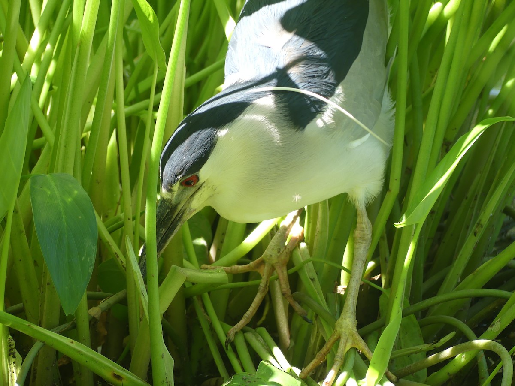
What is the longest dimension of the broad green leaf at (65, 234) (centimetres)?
It's about 11.5 cm long.
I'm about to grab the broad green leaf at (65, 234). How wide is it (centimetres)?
My estimate is 5.0 cm.
